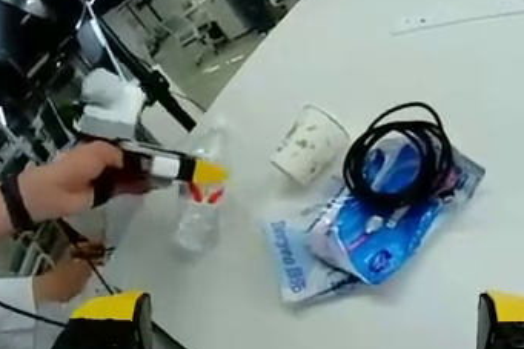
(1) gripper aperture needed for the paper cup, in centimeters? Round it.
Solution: 6 centimetres.
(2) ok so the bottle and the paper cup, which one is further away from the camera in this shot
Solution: The bottle.
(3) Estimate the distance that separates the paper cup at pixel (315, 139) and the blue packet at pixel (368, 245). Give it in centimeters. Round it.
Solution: 14 centimetres.
